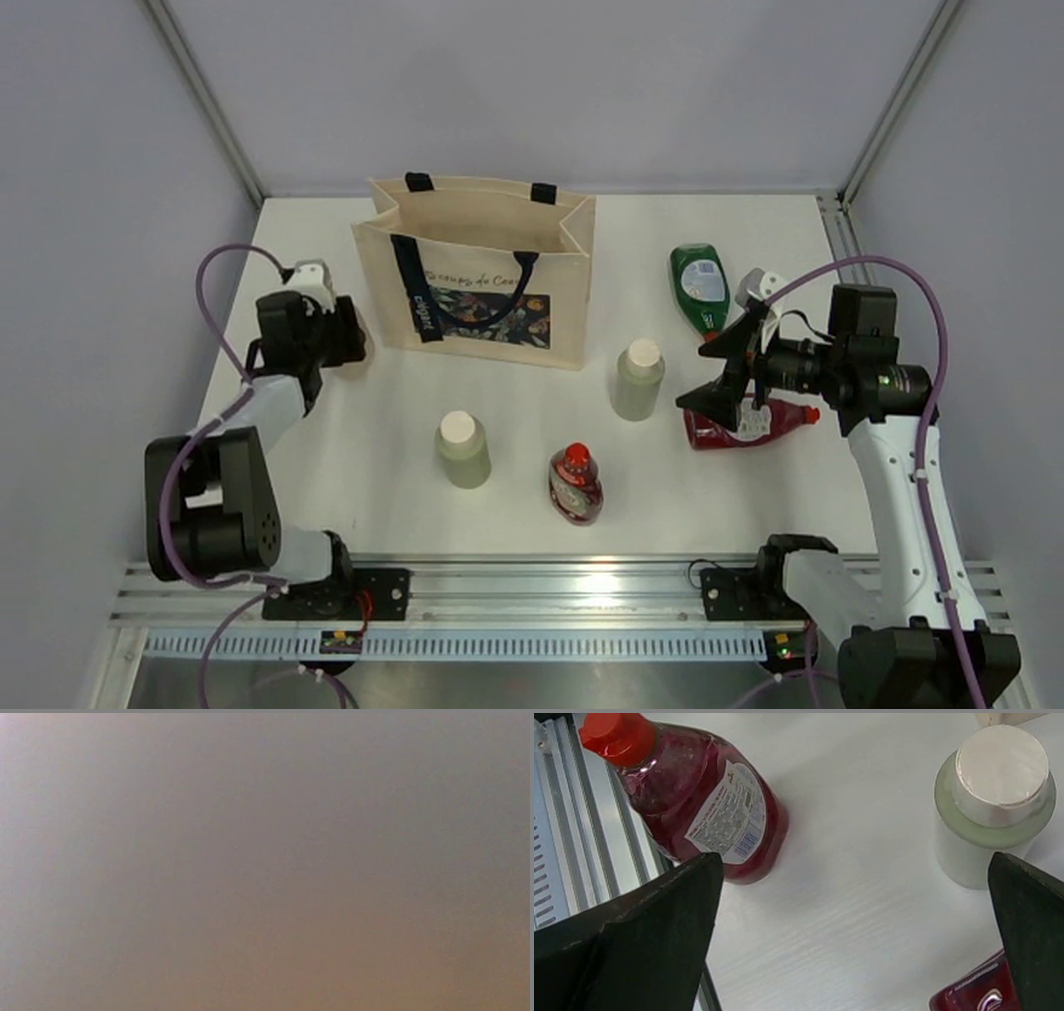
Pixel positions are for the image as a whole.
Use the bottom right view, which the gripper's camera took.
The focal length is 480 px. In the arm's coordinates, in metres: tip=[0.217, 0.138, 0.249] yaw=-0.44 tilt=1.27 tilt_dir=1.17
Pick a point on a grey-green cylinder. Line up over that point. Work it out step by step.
Grey-green cylinder: at (995, 803)
Where the gripper would land: (899, 945)
Gap right in the picture ≈ 0.060 m
Gap up in the picture ≈ 0.051 m
Picture right, in the arm's axes = (cos(yaw), sin(yaw)) = (cos(-0.44), sin(-0.44)) = (0.905, -0.426)
Picture up, in the arm's axes = (-sin(yaw), cos(yaw)) = (0.426, 0.905)
Move = gap right × picture right + gap up × picture up = 0.060 × (0.905, -0.426) + 0.051 × (0.426, 0.905) = (0.076, 0.021) m
Goal = tip + move = (0.217, 0.138) + (0.076, 0.021) = (0.293, 0.159) m
Distance to move = √(0.076² + 0.021²) = 0.079 m
Lined up before moving (within 0.02 m)? 0.079 ≥ 0.02, so no
